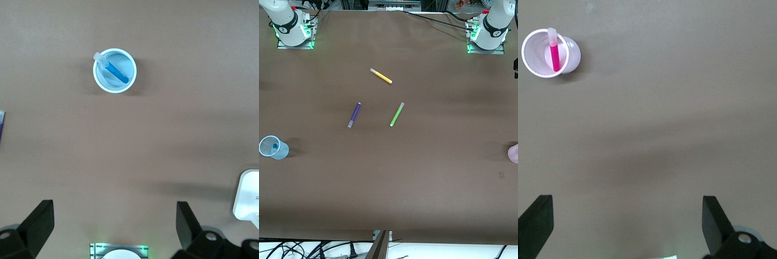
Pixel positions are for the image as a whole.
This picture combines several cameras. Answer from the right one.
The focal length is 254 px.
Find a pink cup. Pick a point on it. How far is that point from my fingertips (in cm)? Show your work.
Where the fingertips would meet: at (629, 200), depth ~ 16.4 cm
Pink cup: at (533, 57), depth ~ 51.4 cm
Ahead = object depth - fingertip depth = 51.4 - 16.4 = 35.0 cm
Right of the fingertips ~ -21.7 cm
Down from the fingertips ~ -15.9 cm
Straight-line distance = sqrt(ahead**2 + right**2 + down**2) = sqrt(35.0**2 + (-21.7)**2 + (-15.9)**2) = 44.1 cm
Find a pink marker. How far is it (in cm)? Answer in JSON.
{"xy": [556, 55], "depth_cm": 51.1}
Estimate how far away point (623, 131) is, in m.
0.598
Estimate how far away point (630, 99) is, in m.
0.584
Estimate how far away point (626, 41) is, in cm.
56.1
